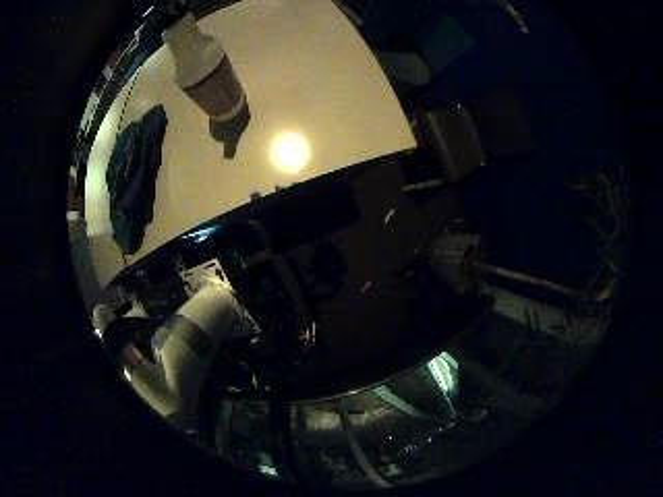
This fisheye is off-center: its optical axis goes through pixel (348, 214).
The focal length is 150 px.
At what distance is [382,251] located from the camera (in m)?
1.108

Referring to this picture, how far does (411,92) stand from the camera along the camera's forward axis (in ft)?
2.877

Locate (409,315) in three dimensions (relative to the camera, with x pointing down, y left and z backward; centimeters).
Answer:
(97.1, -53.2, -117.9)

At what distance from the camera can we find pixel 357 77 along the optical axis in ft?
0.876

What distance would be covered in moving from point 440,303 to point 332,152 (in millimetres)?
1633

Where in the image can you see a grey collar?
(181,336)

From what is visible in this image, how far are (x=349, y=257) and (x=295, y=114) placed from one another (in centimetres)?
94.8

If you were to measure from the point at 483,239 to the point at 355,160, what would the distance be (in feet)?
5.416

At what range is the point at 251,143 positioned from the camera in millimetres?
223

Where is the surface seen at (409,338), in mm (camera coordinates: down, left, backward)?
(1238, -559, -1142)

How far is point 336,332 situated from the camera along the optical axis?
1.014m

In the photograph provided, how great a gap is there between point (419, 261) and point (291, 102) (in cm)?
134.5

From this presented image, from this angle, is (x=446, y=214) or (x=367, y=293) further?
(x=446, y=214)

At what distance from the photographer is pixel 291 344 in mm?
441

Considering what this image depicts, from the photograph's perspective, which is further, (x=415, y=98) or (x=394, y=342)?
(x=394, y=342)

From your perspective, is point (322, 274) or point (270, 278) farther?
point (322, 274)

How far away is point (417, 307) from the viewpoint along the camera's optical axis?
1.196 metres

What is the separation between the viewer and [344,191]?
1.025 metres
